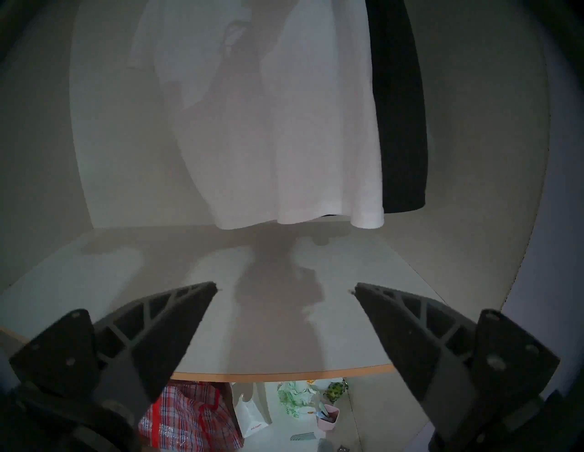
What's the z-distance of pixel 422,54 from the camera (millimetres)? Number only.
381
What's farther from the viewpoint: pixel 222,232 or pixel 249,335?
pixel 222,232
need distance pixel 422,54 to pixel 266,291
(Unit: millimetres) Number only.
575
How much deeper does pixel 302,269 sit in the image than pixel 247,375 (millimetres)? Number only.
232
